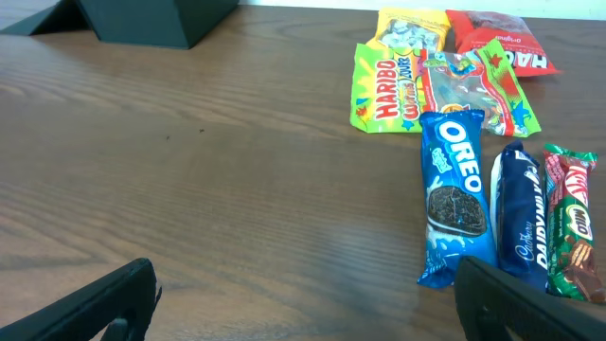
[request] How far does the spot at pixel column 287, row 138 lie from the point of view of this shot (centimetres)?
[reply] 33.2 centimetres
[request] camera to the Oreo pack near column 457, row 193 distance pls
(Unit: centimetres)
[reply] 21.3 centimetres
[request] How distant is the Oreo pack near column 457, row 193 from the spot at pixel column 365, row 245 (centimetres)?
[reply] 7.9 centimetres
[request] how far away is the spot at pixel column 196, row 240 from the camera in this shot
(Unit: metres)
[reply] 0.255 metres
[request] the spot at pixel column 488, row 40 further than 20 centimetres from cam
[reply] yes
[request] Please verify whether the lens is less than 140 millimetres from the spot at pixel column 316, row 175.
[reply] no
